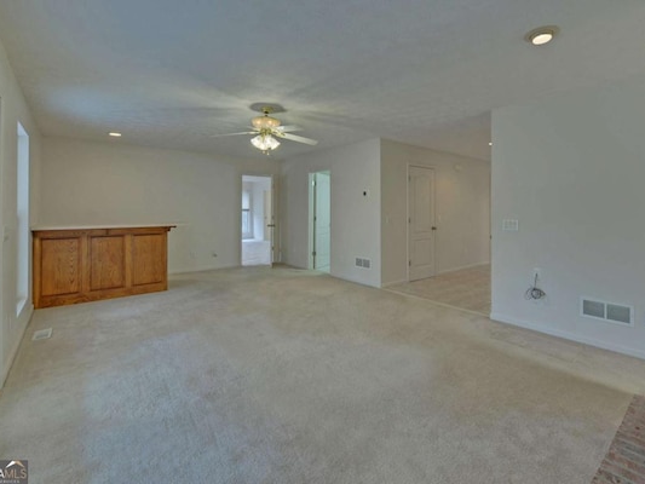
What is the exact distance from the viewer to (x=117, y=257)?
4.98 meters

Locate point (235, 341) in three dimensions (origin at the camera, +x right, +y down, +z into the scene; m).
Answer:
(-0.80, 0.93, 3.23)

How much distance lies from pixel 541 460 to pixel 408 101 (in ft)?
10.5

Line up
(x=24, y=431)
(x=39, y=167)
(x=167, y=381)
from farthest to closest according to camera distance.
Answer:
1. (x=39, y=167)
2. (x=167, y=381)
3. (x=24, y=431)

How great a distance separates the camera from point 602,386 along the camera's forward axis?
2.30 m

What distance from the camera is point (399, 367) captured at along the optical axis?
265 centimetres

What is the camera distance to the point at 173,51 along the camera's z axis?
262 centimetres

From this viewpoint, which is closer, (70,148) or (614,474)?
(614,474)

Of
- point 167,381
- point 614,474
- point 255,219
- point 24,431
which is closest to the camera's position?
point 614,474

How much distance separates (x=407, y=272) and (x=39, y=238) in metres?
5.17

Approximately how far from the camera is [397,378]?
2.48m

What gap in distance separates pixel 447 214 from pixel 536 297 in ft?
11.0

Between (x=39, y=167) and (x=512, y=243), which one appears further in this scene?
(x=39, y=167)

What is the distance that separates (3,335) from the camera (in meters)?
2.60

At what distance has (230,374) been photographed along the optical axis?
8.51 feet

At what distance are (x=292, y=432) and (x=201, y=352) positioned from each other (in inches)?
55.6

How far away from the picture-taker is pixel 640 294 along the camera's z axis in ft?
9.11

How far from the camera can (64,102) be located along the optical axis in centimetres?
395

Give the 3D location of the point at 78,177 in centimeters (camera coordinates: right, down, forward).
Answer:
(-406, -108, 596)

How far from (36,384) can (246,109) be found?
3.11 meters

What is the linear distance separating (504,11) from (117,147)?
6.31 m

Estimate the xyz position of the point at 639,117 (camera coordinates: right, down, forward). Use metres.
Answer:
(2.72, -1.06, 2.73)

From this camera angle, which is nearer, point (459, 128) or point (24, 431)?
point (24, 431)
